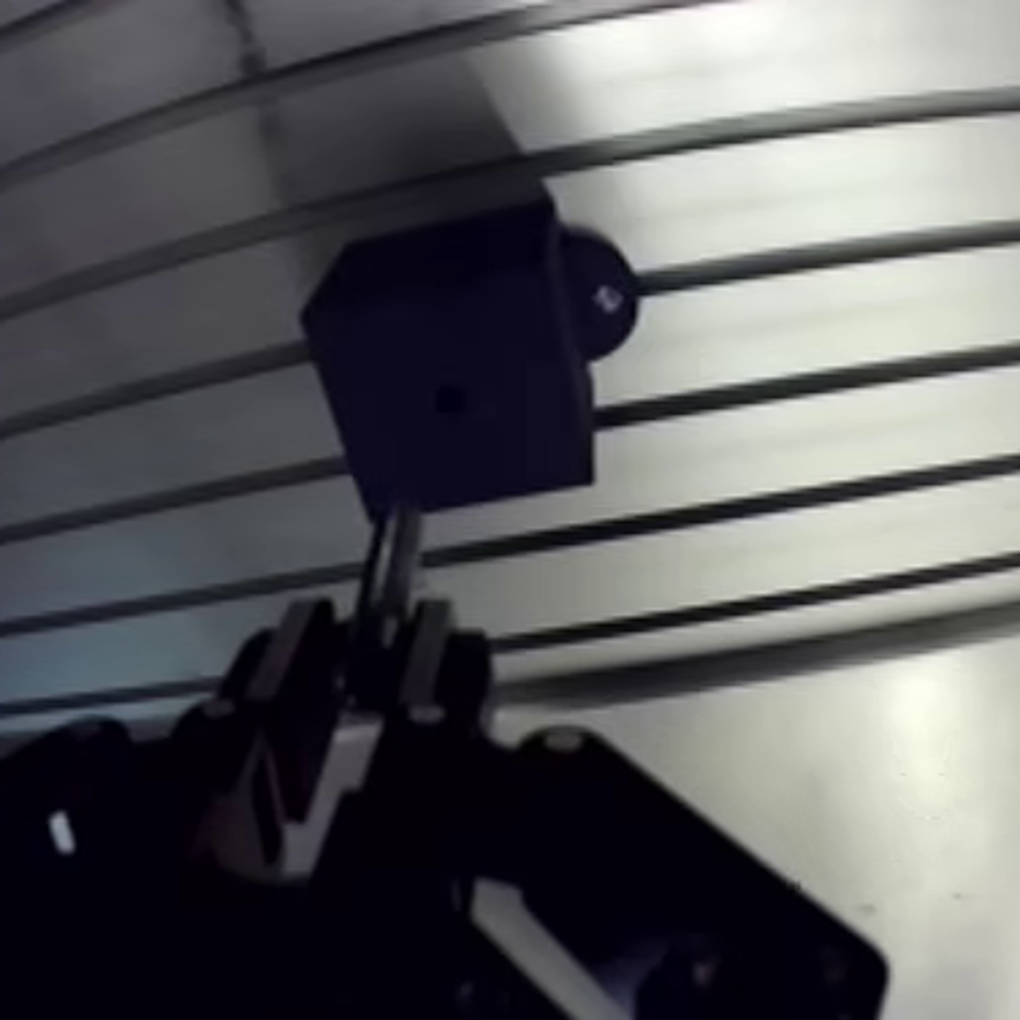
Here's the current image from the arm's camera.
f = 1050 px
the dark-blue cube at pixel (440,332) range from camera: 296 millimeters
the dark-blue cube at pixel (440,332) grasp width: 75 millimeters
